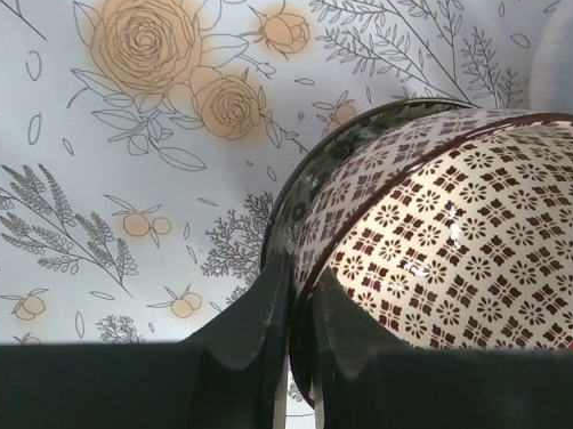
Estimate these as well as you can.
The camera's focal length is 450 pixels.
The distance of pixel (299, 63) from the patterned bowl at pixel (461, 243) is about four inches.
The distance of pixel (483, 285) from pixel (521, 338) is about one inch.
The photo places pixel (521, 338) at a depth of six inches.
Seen from the camera, the patterned bowl at pixel (461, 243) lies at a depth of seven inches.
The camera sees pixel (299, 63) at a depth of eight inches.
The distance between the lens and pixel (132, 110) is seven inches.
The range from the camera to pixel (39, 171) is seven inches.
